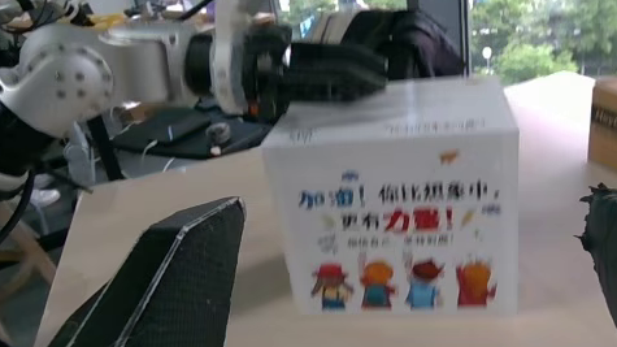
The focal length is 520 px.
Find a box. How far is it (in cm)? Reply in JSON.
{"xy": [391, 202], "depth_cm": 33.3}
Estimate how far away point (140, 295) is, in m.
0.07
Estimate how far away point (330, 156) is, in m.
0.33
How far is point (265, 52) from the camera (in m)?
0.36
